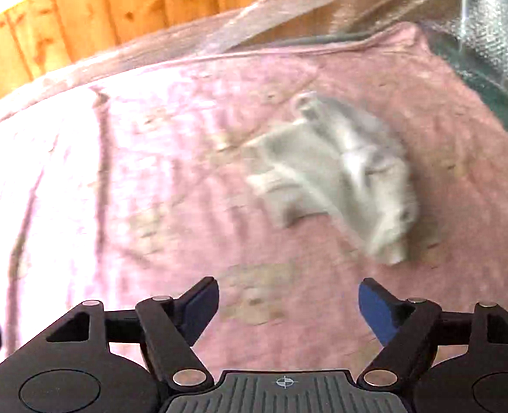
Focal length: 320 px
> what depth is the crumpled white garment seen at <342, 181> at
28.8 centimeters
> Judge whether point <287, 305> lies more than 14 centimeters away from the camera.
yes
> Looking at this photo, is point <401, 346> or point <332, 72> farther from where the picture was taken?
point <332, 72>
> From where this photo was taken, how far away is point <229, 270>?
28.3 centimeters
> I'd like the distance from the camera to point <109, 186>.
36.4 centimeters
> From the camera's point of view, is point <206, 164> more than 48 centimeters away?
no
